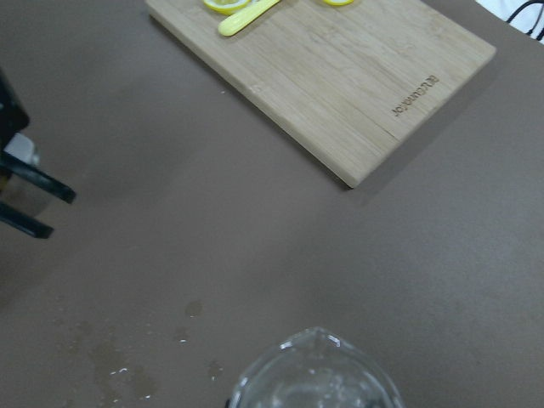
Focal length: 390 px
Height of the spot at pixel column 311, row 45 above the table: 1.8 cm.
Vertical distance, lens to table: 34.3 cm.
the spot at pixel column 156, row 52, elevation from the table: 0.0 cm.
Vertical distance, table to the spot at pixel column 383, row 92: 1.9 cm.
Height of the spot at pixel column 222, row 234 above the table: 0.0 cm.
